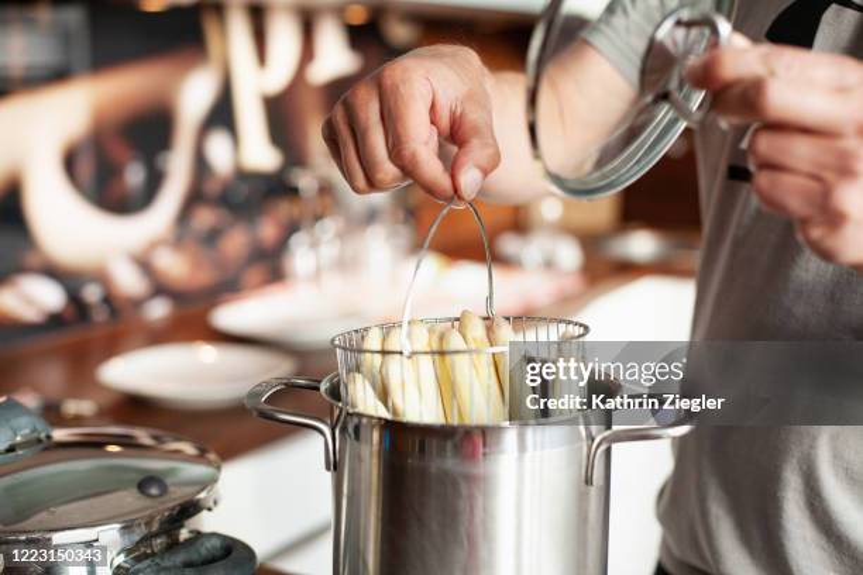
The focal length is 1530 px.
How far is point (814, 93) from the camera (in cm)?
73.1
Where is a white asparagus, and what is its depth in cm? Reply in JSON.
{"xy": [444, 375], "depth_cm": 85.2}
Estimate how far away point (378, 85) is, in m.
0.974
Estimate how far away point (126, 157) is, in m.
2.111
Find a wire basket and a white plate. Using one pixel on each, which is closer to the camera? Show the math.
Wire basket: pixel (450, 360), depth ≈ 84.9 cm
White plate: pixel (193, 372), depth ≈ 188.5 cm
Compare the depths: 84.9 < 188.5
Answer: wire basket
